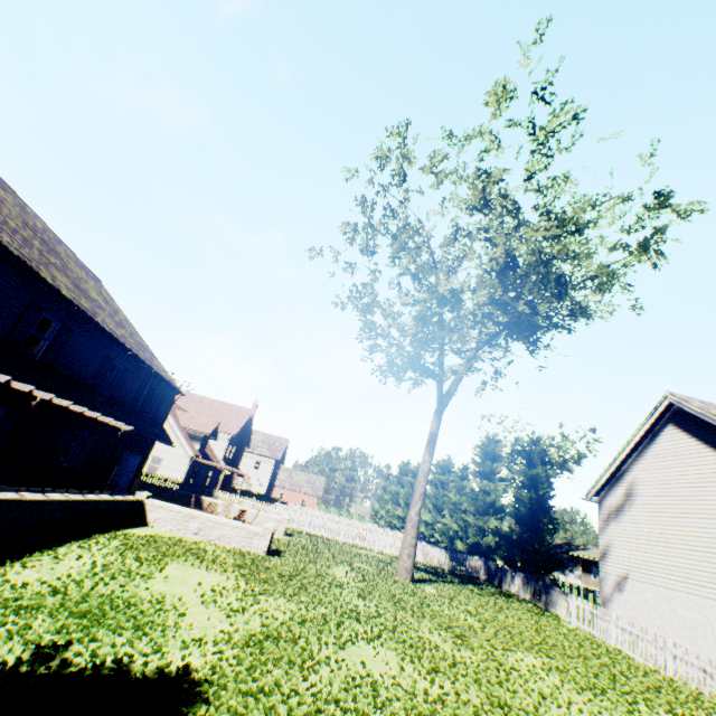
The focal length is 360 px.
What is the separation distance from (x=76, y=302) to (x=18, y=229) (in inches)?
117

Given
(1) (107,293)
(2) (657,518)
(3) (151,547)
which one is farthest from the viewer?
(1) (107,293)

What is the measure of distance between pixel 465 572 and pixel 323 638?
83.5ft

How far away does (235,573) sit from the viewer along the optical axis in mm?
10281

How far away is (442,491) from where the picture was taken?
151ft

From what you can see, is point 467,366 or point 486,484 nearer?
point 467,366

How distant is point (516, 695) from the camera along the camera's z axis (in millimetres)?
7238

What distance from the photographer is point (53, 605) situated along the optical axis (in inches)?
244

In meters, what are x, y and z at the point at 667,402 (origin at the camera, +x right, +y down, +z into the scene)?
(13.72, 1.96, 15.88)

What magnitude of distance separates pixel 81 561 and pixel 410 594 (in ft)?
34.9

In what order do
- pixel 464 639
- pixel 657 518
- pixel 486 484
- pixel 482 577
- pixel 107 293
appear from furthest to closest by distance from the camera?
pixel 486 484 > pixel 482 577 > pixel 107 293 > pixel 657 518 > pixel 464 639

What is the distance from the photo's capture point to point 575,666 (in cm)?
978

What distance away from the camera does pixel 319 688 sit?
19.4 ft

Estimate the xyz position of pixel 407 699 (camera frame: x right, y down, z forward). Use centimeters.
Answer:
(85, 585, 612)

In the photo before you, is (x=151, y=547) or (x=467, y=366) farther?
(x=467, y=366)

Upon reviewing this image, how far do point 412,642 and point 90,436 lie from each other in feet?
56.2

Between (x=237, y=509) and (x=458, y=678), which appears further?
(x=237, y=509)

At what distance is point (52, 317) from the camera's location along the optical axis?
44.3 feet

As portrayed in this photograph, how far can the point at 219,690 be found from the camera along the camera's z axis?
5230 mm

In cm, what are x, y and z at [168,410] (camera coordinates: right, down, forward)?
(-1309, 359, 2472)

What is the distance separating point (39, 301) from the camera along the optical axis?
12820 millimetres

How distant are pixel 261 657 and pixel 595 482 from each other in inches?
738

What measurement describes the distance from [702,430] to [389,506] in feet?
187
